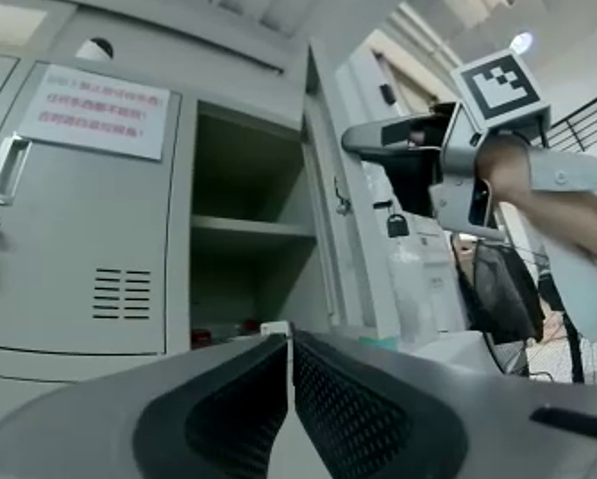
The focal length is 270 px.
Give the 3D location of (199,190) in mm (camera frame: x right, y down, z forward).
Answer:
(-282, -137, 731)

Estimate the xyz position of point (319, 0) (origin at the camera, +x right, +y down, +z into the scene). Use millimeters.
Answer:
(127, -1239, 1098)

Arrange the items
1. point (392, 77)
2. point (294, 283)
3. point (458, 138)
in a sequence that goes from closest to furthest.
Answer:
1. point (458, 138)
2. point (294, 283)
3. point (392, 77)

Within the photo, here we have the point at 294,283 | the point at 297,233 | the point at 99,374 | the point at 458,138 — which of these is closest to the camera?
the point at 458,138

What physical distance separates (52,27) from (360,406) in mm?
1421

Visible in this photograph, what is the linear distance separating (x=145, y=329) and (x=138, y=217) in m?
0.145

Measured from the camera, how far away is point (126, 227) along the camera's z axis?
31.2 centimetres

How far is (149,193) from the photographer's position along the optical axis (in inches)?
13.43

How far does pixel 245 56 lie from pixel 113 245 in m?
1.363

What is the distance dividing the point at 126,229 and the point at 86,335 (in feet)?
0.450

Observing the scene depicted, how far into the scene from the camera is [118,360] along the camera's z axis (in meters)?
0.267

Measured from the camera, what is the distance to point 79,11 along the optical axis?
0.723 m

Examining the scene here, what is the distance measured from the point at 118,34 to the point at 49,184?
108.5 cm

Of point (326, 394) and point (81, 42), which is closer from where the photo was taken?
point (326, 394)

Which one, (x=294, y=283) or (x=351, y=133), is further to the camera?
(x=294, y=283)

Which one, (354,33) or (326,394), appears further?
(354,33)

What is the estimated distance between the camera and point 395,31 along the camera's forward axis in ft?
10.952

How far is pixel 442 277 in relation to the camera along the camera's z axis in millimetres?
1634

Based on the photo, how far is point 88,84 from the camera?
315mm

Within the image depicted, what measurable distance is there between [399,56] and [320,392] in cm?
484.5

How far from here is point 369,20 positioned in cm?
104.5

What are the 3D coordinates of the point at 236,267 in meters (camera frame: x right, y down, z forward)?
(-0.180, 0.084, 0.787)

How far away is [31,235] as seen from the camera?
0.781 ft
